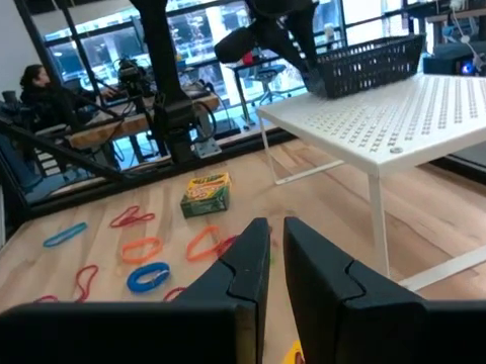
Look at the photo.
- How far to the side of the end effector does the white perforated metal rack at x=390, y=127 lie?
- 0.114 m to the right.
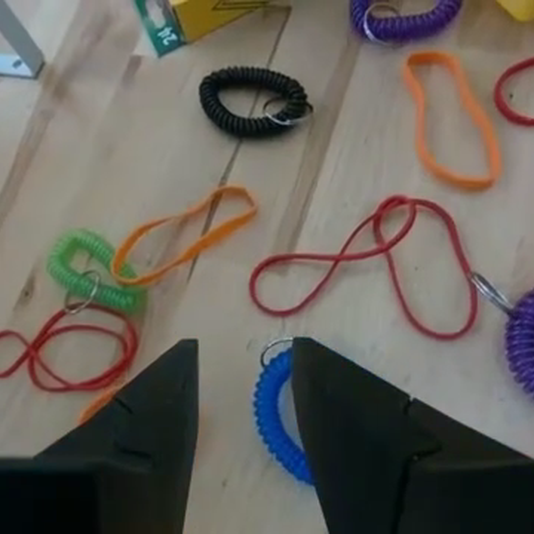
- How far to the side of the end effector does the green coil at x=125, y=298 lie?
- 0.048 m to the left.
